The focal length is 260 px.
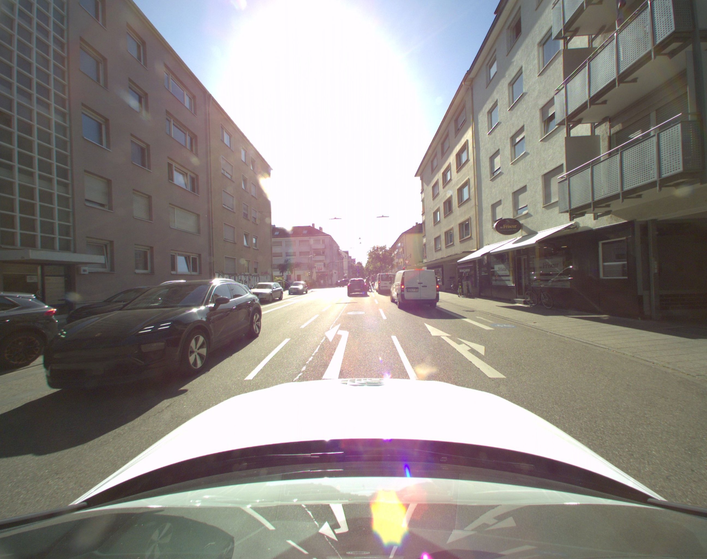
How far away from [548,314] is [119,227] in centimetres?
1863

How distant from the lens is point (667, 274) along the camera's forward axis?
7.46 m

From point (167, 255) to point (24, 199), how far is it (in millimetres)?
6466

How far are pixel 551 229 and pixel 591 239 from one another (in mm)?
1536

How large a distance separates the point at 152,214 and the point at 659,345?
20.1 meters

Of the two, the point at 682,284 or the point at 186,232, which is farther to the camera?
the point at 186,232

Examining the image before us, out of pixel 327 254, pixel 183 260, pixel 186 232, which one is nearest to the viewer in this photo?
pixel 186 232

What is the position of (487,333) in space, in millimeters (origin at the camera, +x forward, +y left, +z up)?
(6968, -3407, -1444)

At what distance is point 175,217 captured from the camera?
1653 cm

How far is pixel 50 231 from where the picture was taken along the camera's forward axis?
34.7 feet

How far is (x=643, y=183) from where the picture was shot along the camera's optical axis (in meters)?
5.94

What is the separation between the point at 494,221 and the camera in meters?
15.7

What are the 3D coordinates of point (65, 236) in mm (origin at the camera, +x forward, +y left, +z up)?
(10598, 11731, 1624)

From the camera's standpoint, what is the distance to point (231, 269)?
23.1 meters

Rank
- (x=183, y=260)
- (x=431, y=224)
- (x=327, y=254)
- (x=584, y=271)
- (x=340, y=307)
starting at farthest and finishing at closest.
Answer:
(x=327, y=254), (x=431, y=224), (x=183, y=260), (x=340, y=307), (x=584, y=271)

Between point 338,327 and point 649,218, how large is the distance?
30.3ft

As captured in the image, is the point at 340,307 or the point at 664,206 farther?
the point at 340,307

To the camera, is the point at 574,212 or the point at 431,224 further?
the point at 431,224

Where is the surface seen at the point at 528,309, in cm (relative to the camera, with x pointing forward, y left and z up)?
(1069, -686, -126)

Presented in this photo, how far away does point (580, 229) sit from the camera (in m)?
9.41

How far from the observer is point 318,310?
13135mm

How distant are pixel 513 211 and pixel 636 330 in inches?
336

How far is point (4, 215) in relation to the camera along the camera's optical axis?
860 centimetres
